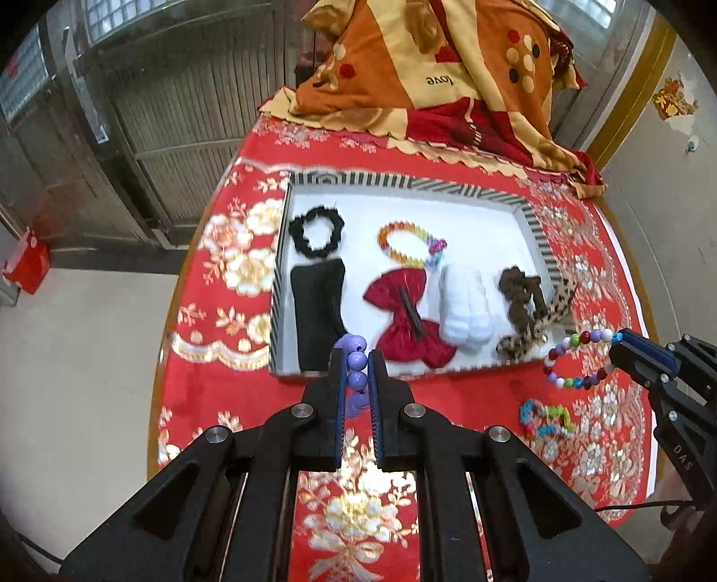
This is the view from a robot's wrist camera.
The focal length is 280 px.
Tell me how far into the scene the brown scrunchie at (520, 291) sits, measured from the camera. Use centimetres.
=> Approximately 27.7 cm.
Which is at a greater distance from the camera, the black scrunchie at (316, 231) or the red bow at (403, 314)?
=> The black scrunchie.
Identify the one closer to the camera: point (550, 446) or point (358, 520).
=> Point (358, 520).
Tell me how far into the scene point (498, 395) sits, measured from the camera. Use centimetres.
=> Approximately 24.5 cm.
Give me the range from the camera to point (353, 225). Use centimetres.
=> Approximately 31.4 cm.
